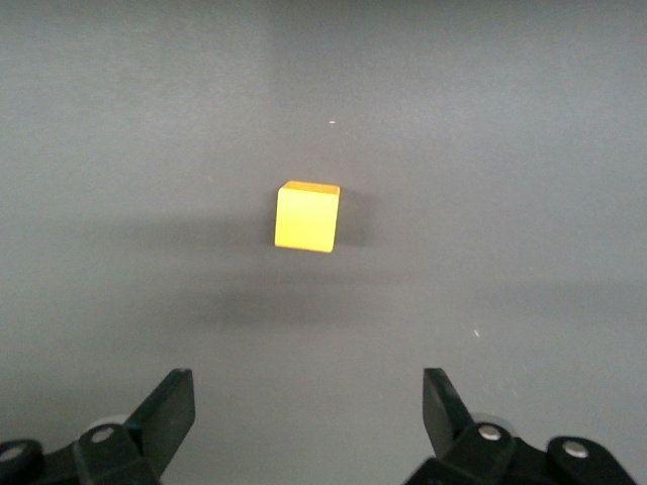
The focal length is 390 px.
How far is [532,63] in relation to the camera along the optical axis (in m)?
0.33

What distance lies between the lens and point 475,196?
368 mm

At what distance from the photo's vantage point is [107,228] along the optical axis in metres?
0.40

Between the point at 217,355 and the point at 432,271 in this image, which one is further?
the point at 217,355

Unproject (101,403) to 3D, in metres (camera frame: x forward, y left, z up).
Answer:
(0.456, 0.264, -0.188)

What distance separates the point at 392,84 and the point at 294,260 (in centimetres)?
18.8

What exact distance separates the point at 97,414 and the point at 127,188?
0.919ft

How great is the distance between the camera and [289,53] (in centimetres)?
34.2

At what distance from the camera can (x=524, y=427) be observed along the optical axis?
17.14 inches

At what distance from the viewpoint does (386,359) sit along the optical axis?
16.54 inches

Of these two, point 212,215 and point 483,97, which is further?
point 212,215

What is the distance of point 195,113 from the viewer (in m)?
0.36

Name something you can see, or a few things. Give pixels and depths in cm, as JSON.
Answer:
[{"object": "block", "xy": [306, 216], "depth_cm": 32.7}]

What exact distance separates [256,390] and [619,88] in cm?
46.0

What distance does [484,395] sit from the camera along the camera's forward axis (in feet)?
1.40

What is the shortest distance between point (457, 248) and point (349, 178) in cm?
12.6

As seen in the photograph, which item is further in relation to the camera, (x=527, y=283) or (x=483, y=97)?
(x=527, y=283)

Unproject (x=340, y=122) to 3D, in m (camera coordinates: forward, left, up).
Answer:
(0.356, -0.013, 0.110)
